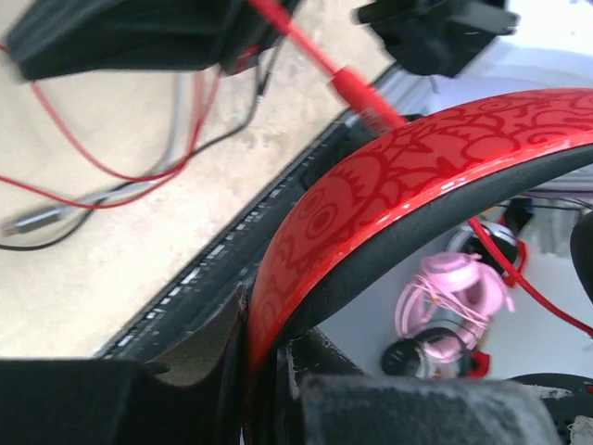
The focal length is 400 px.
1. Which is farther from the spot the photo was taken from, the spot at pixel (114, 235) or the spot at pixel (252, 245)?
The spot at pixel (252, 245)
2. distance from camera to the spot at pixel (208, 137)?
46.1 centimeters
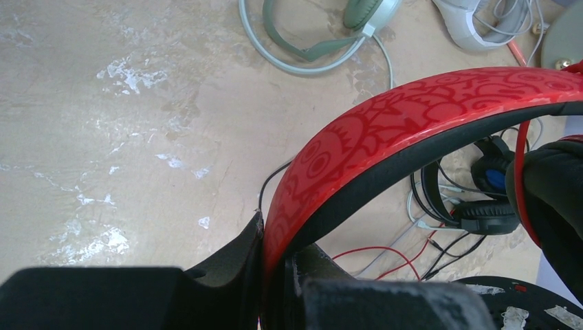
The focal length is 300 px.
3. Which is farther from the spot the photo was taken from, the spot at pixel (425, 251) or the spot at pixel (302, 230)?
The spot at pixel (425, 251)
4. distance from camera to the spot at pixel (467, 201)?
56.1 centimeters
